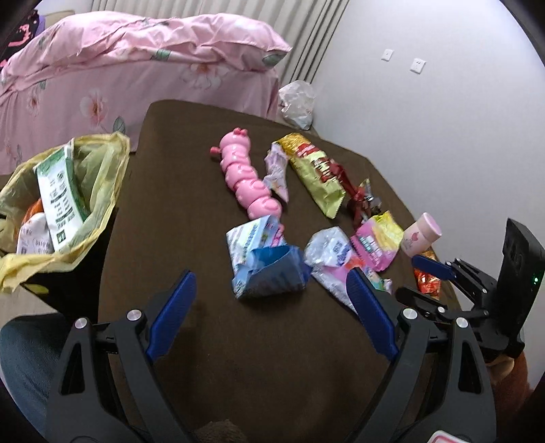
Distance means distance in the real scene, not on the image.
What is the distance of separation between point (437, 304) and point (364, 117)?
4.405 feet

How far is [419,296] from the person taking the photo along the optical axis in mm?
141

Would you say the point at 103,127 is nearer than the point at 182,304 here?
No

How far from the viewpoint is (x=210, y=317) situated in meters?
0.126

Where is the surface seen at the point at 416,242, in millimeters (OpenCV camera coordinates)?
(233, 40, 272)

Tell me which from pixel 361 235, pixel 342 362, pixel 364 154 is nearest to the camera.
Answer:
pixel 342 362

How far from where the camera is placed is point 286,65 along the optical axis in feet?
5.796

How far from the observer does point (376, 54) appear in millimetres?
963

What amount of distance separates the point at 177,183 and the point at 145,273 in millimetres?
100

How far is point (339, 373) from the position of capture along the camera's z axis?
0.127 metres

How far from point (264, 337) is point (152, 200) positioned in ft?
0.485

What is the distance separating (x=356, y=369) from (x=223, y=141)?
0.280 metres

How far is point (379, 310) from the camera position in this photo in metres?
0.072

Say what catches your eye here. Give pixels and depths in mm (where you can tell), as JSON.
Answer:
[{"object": "gold bag", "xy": [313, 174], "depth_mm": 265}, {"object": "pink caterpillar toy", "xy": [245, 174], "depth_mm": 207}, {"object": "brown table", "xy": [176, 204], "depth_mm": 177}, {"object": "thin pink wrapper", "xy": [277, 170], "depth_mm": 235}, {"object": "yellow trash bag", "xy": [61, 208]}, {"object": "crumpled white plastic bag", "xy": [297, 102], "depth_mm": 1645}]

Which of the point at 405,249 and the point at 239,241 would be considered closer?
the point at 239,241

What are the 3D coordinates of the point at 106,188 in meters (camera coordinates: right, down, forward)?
(-0.162, -0.029, 0.159)

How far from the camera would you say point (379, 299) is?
0.256 ft

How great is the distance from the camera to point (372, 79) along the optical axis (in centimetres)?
104.8
